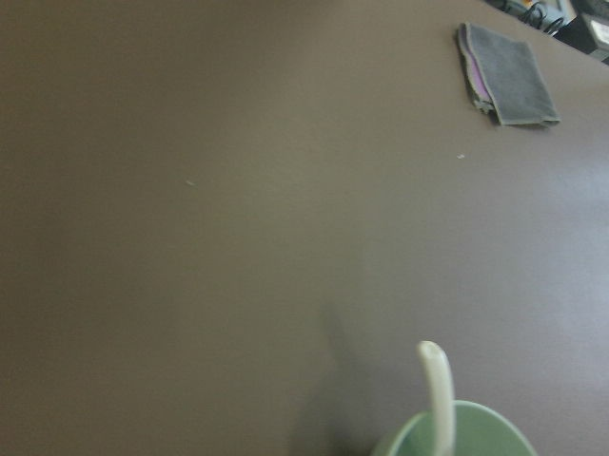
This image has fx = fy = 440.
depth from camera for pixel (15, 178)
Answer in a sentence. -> Pixel (15, 178) sits 10.1 inches from the camera.
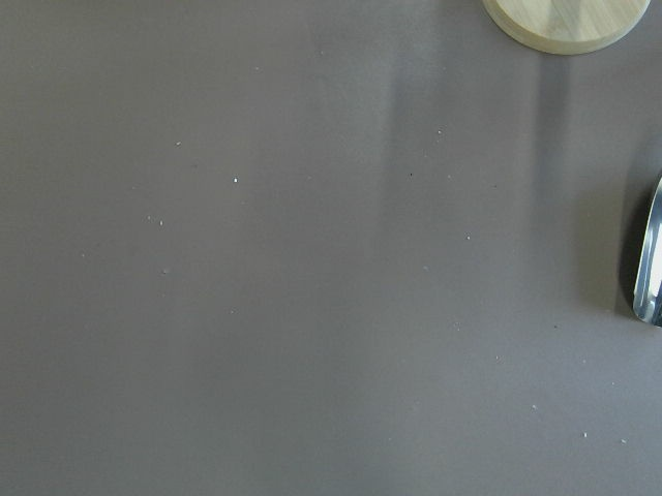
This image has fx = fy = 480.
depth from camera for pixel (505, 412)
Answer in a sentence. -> Pixel (505, 412) sits 14.7 inches from the camera.
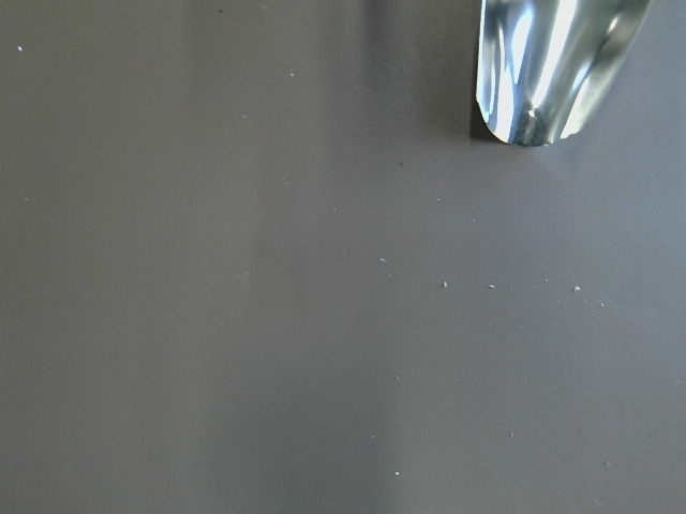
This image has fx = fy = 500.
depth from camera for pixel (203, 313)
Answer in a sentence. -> Pixel (203, 313) sits 12.9 inches from the camera.
